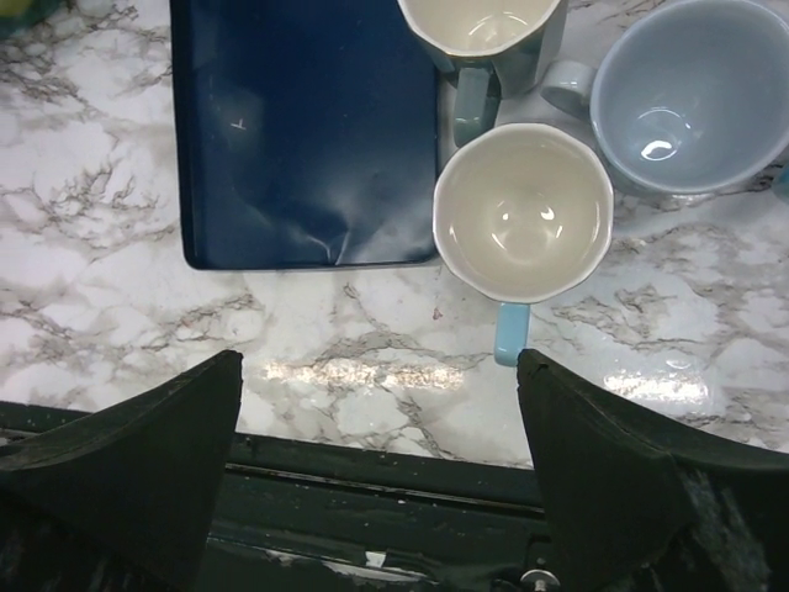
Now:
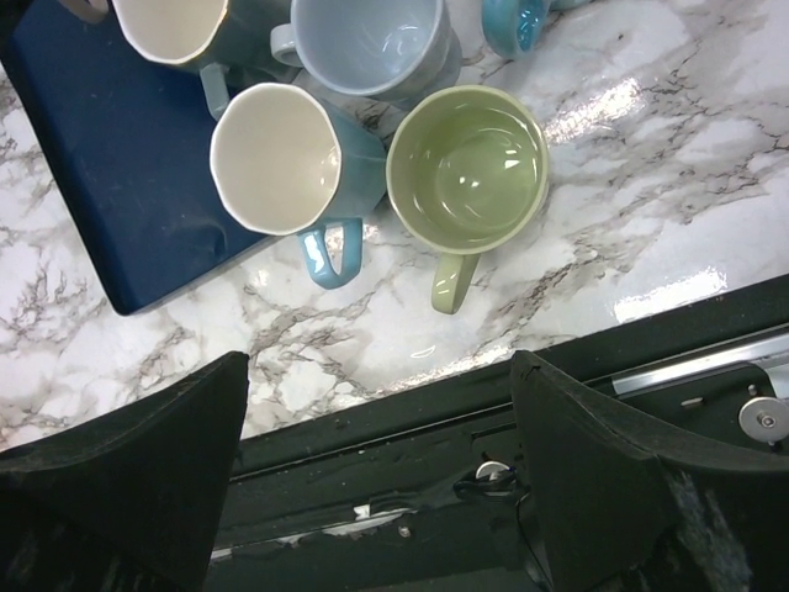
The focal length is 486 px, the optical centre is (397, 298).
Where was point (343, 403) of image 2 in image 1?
[404, 448]
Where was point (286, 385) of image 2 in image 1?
[348, 404]
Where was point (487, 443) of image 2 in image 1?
[547, 551]
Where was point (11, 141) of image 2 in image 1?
[132, 9]
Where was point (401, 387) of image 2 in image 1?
[477, 459]
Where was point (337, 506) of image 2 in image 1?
[348, 543]
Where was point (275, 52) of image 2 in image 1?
[551, 85]
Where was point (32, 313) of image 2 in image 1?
[76, 205]
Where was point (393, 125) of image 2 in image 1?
hidden
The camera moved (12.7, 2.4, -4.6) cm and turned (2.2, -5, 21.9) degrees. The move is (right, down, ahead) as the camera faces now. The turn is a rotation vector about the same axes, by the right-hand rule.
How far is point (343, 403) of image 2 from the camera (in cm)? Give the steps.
Match in image 1: (404, 448)
Lens distortion: small
Corrected for the turn = (404, 448) rotated by (-2.2, 5, -21.9) degrees = (506, 448)
Disparity in x = 506 − 343 = 163 px
Pixels from centre = 506 − 397 = 109 px
Depth = (focal length × move right − pixels from centre × move ahead) ÷ disparity = (486 × 12.7 − 109 × (-4.6)) ÷ 163 = (6172.2 − (-501.4)) ÷ 163 = 6673.6 ÷ 163 = 40.9 cm
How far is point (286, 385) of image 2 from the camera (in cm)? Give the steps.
Match in image 1: (348, 404)
Lens distortion: small
Corrected for the turn = (348, 404) rotated by (-2.2, 5, -21.9) degrees = (436, 426)
Disparity in x = 436 − 286 = 150 px
Pixels from centre = 436 − 397 = 39 px
Depth = (focal length × move right − pixels from centre × move ahead) ÷ disparity = (486 × 12.7 − 39 × (-4.6)) ÷ 150 = (6172.2 − (-179.4)) ÷ 150 = 6351.6 ÷ 150 = 42.3 cm
